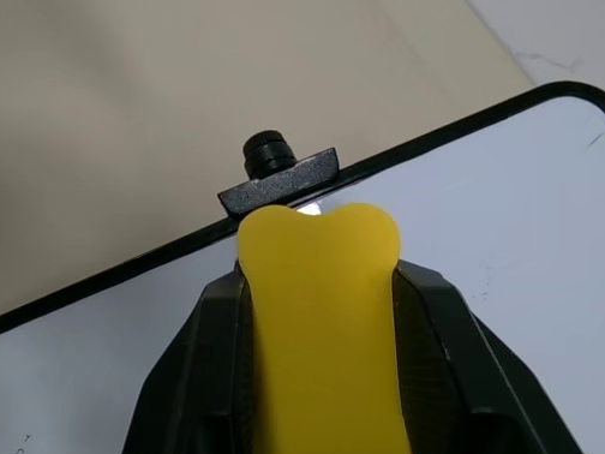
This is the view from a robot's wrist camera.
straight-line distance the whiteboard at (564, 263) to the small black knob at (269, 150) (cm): 7.6
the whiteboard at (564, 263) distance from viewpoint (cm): 11.4
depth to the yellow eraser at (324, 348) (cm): 8.8
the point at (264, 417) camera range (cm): 8.4
